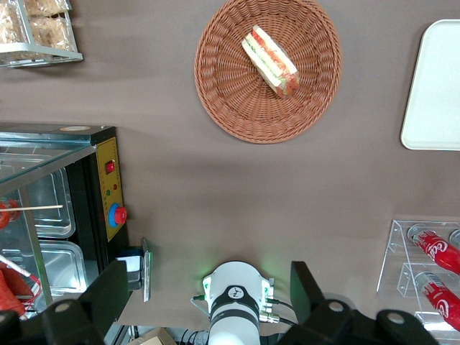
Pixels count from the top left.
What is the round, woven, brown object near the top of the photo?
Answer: It is a wicker basket.
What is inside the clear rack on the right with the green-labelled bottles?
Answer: The bottles in the clear rack have red labels, not green ones.
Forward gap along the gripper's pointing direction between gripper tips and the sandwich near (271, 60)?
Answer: 0.380 m
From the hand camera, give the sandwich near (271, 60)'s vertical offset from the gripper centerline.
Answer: 0.202 m up
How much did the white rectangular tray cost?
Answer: Can't tell from the photo.
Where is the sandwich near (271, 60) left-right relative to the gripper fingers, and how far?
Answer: 0.086 m right
